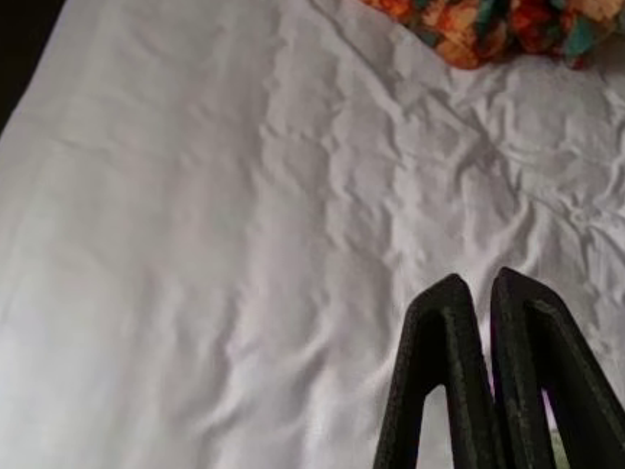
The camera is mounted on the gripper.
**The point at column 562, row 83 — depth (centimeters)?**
107 cm

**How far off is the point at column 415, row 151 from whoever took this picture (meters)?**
0.95 m

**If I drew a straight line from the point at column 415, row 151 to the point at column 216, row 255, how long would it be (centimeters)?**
25 cm

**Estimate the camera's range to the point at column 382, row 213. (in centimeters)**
88 cm

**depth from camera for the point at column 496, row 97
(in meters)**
1.04 m

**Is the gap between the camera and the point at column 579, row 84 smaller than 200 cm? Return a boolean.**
true

